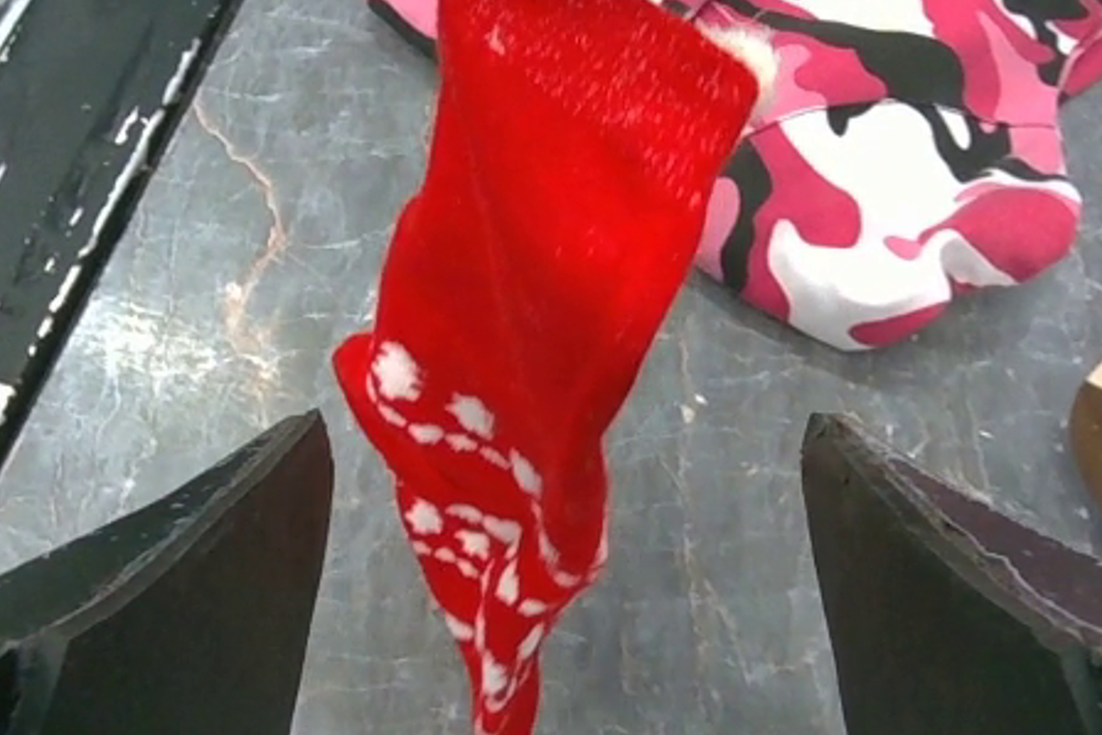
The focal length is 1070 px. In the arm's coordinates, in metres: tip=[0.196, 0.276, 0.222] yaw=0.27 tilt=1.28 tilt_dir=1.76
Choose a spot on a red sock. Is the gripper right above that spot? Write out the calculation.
Red sock: at (594, 97)
Spot straight below the gripper: (566, 435)
Offset right in the image ≈ -0.006 m (measured parallel to the ground, though from here the point appears right of the landing spot)
Offset up in the image ≈ 0.031 m
Image right, in the arm's axes = (cos(yaw), sin(yaw)) = (cos(0.27), sin(0.27)) = (0.964, 0.267)
Image up, in the arm's axes = (-sin(yaw), cos(yaw)) = (-0.267, 0.964)
Move = offset right × image right + offset up × image up = -0.006 × (0.964, 0.267) + 0.031 × (-0.267, 0.964) = (-0.014, 0.028) m
New position = tip + move = (0.196, 0.276) + (-0.014, 0.028) = (0.182, 0.304) m
Distance to move = √((-0.014)² + 0.028²) = 0.031 m
Lined up (within 0.02 m)? 0.031 ≥ 0.02, so no
